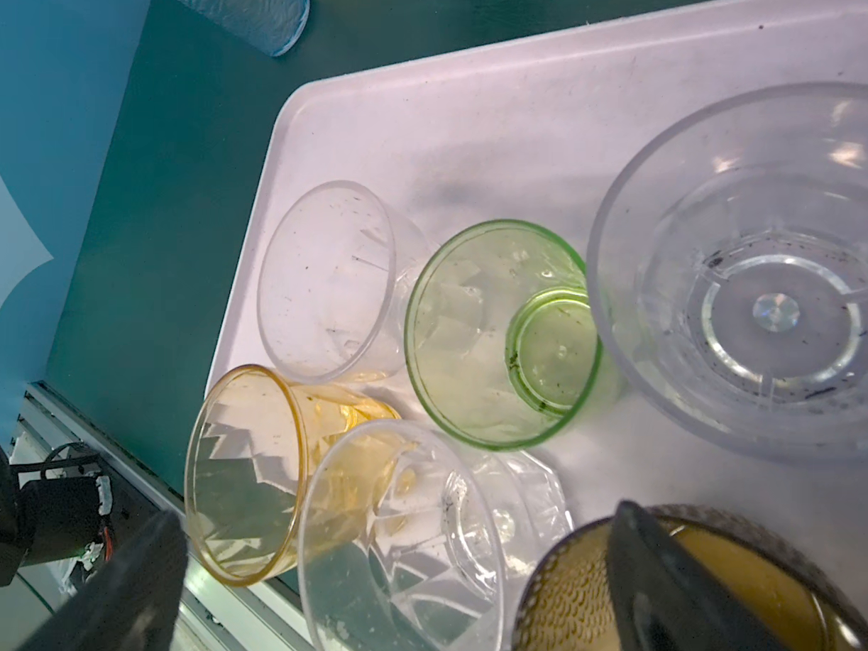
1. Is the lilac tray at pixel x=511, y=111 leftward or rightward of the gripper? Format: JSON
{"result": "right"}
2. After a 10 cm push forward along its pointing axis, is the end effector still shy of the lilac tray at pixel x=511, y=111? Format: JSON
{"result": true}
